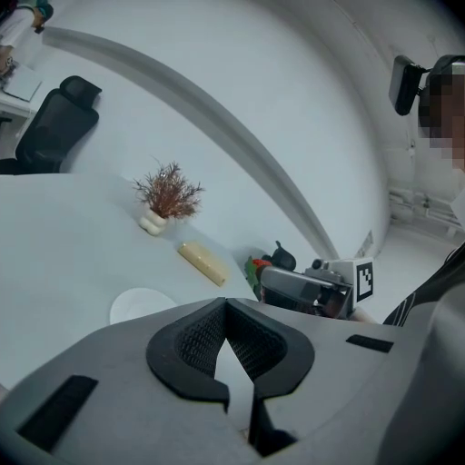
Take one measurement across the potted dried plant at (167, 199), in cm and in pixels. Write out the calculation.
Real size ≈ 18.1 cm
Edges: (153, 174), (178, 218)
Apparent size = √((178 − 153)² + (218 − 174)²) = 51 px
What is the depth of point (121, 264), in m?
0.27
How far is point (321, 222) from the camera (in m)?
1.08
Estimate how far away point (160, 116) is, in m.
0.70
